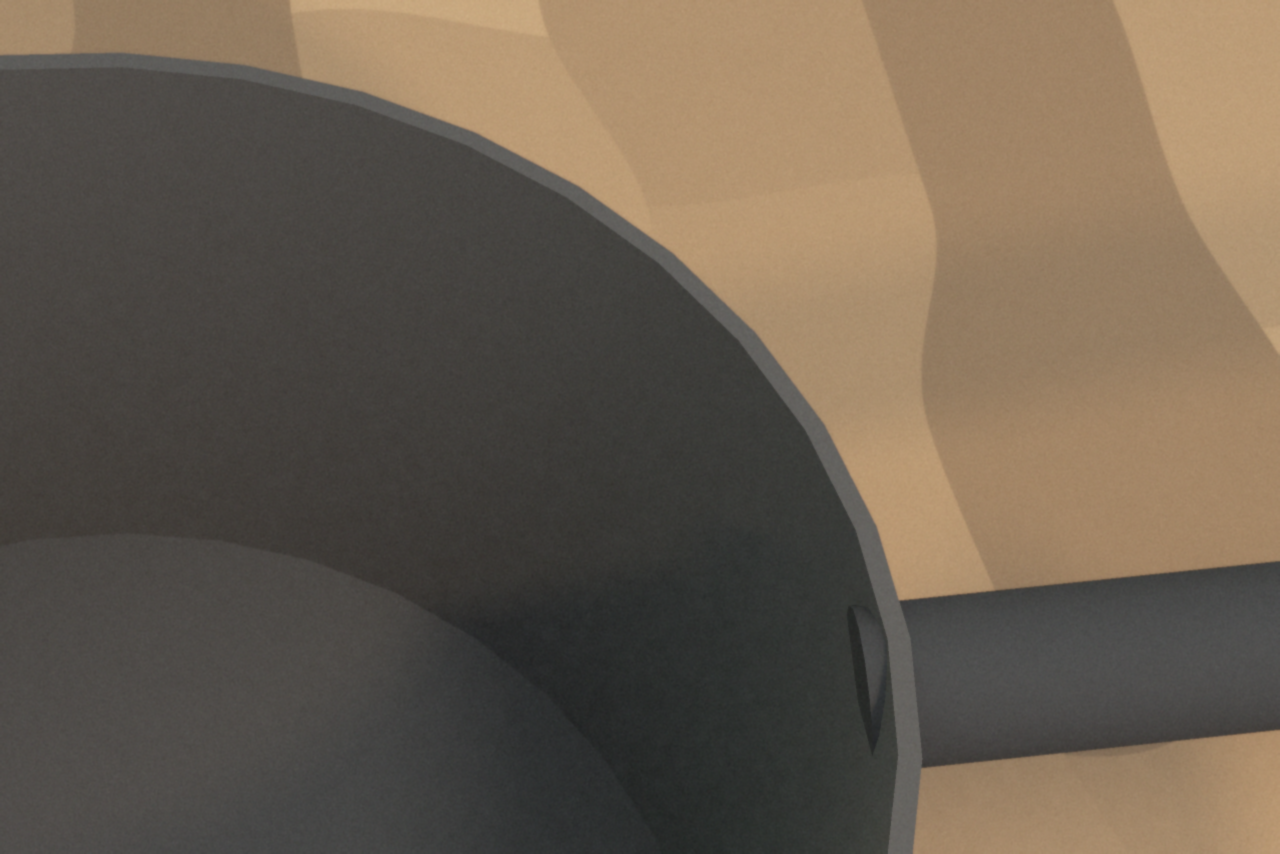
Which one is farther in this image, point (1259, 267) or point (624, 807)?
point (1259, 267)

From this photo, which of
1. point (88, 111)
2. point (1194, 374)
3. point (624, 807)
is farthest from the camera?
point (1194, 374)

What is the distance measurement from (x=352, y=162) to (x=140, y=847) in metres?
0.119

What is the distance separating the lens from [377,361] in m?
0.396

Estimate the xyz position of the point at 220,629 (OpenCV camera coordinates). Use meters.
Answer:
(-0.073, 0.035, 0.429)

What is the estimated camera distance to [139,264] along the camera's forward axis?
38.5 cm

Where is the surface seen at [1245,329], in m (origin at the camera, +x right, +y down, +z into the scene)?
(0.126, -0.020, 0.517)

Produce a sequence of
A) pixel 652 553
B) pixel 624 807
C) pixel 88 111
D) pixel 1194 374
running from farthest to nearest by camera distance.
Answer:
pixel 1194 374
pixel 624 807
pixel 652 553
pixel 88 111

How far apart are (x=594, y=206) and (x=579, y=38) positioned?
19.6cm

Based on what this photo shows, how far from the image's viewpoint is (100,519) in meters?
0.434

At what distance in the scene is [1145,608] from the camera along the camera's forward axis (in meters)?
0.316

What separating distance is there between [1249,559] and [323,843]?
0.189 meters

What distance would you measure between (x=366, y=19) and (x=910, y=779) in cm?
28.2

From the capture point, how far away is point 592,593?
0.403 m

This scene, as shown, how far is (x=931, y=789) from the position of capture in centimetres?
43.6

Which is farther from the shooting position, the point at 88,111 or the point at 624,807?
the point at 624,807

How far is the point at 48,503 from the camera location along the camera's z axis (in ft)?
1.402

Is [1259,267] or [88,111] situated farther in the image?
[1259,267]

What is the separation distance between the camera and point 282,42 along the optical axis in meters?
0.525

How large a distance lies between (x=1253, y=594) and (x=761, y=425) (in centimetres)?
7.0

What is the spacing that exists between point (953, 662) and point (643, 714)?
0.102 meters

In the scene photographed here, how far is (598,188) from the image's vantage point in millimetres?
513

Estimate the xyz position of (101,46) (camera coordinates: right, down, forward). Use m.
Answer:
(-0.112, -0.079, 0.516)
